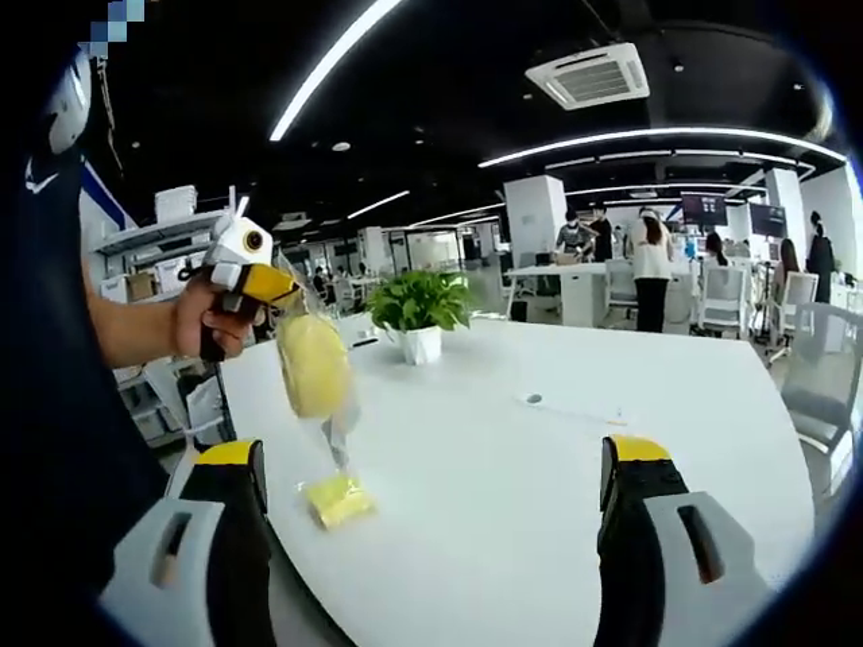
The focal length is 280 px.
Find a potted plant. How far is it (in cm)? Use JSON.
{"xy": [418, 303], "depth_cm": 88.3}
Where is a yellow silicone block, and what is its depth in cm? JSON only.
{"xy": [337, 499], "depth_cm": 34.6}
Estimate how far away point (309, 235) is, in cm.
553.2
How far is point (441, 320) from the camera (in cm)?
89.8
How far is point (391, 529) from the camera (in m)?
0.33
